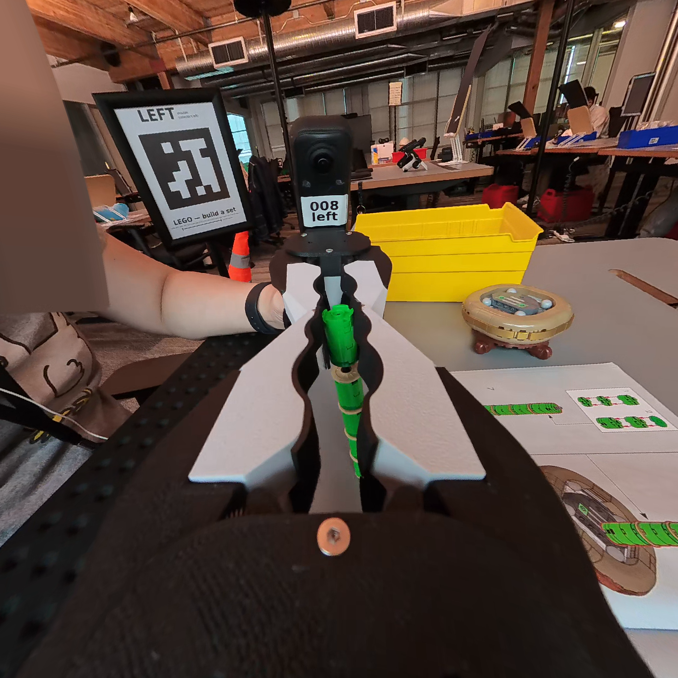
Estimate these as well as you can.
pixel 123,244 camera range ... 38.4 cm
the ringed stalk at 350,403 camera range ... 15.9 cm
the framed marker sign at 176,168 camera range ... 66.6 cm
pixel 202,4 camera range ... 459.4 cm
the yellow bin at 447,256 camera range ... 39.2 cm
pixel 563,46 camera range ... 211.4 cm
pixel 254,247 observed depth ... 379.6 cm
